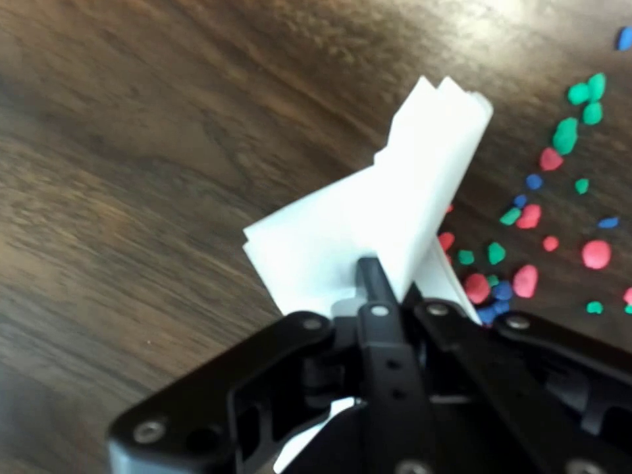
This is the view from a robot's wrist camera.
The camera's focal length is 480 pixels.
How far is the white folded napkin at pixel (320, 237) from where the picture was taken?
16.4 cm
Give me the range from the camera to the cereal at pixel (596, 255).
17.0 cm
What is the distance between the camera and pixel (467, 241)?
16.8 cm
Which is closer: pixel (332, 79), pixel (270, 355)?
Pixel (270, 355)
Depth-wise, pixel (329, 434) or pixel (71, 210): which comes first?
Pixel (329, 434)
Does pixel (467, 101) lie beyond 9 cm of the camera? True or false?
True
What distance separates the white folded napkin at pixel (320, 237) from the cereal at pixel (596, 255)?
9.4 cm
